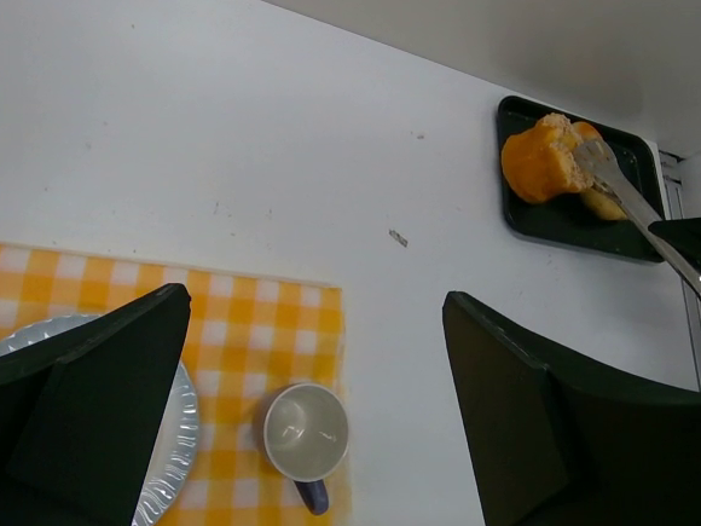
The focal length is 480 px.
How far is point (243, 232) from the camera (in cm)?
55.6
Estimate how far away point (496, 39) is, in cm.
69.3
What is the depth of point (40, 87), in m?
0.519
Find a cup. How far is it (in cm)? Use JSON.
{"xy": [301, 421], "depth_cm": 47.5}
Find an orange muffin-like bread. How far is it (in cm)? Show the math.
Position in the image: (540, 169)
Endpoints: (534, 127), (553, 196)
Span in pixels = √((553 - 534)² + (196 - 127)²) = 72 px
True span ≈ 10.2 cm
Distance from the camera = focal length · true span / span in pixels = 480 · 10.2 / 72 = 68.0 cm
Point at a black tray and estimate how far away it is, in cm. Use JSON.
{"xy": [562, 220], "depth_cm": 75.0}
